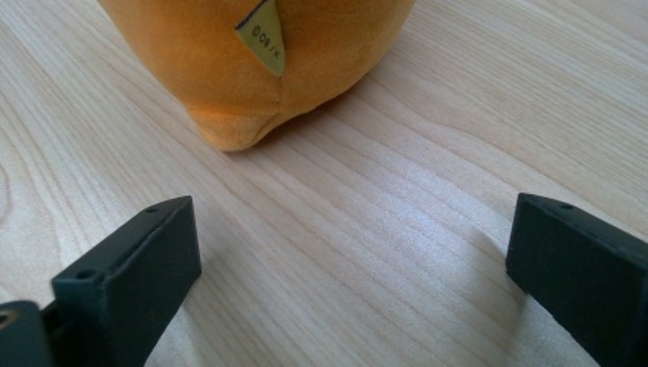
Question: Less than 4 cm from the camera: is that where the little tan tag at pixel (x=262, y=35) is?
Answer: no

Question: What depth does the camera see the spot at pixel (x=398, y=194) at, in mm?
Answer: 107 mm

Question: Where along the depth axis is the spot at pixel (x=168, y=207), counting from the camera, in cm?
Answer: 7.5 cm

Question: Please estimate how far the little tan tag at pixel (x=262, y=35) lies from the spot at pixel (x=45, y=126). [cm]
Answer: 10.1 cm

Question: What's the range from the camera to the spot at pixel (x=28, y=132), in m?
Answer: 0.117 m

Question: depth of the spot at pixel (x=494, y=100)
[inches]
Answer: 5.0 in

